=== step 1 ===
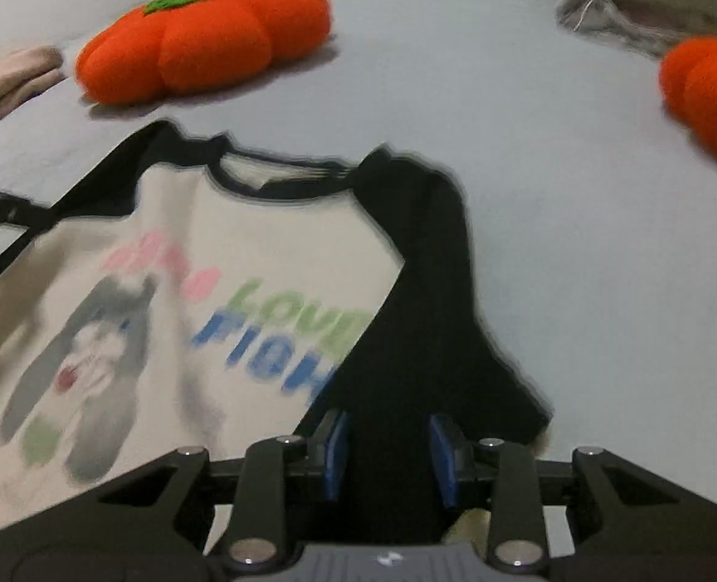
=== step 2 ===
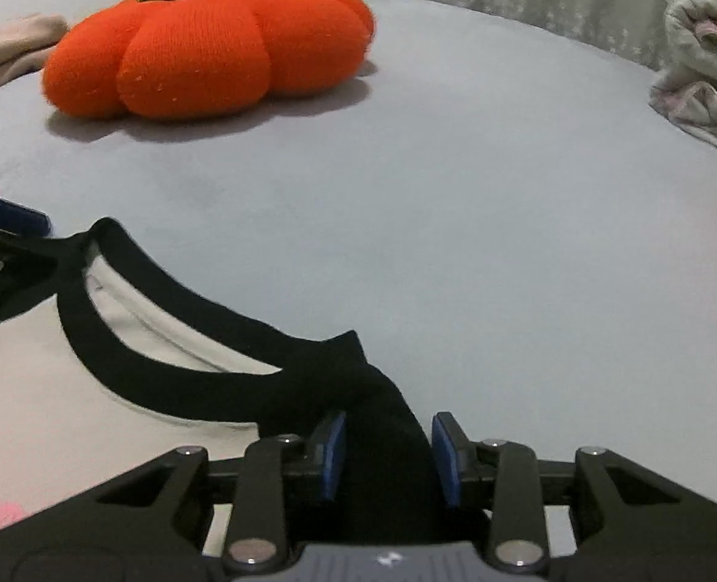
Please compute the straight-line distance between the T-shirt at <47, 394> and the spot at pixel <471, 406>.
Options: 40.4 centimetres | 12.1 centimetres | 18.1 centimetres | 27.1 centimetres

18.1 centimetres

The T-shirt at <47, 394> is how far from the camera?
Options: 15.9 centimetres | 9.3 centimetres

15.9 centimetres

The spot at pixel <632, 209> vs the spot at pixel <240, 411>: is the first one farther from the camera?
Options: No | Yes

Yes

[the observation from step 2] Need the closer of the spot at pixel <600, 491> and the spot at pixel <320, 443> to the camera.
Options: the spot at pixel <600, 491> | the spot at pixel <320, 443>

the spot at pixel <600, 491>

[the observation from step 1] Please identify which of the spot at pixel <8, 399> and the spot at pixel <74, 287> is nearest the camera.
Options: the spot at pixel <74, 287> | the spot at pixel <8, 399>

the spot at pixel <8, 399>

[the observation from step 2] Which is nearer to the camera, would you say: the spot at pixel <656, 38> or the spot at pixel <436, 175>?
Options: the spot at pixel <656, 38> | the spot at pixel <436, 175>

the spot at pixel <436, 175>

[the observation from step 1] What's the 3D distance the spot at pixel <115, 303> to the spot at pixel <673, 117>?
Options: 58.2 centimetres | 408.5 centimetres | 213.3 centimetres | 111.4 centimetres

58.2 centimetres

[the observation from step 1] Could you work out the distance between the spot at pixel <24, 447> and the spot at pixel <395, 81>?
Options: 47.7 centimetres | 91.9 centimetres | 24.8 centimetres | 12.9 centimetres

47.7 centimetres

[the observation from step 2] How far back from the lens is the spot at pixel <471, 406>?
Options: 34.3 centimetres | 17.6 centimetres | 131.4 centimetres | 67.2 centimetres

17.6 centimetres

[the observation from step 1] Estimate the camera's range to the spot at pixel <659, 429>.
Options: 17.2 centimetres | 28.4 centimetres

17.2 centimetres

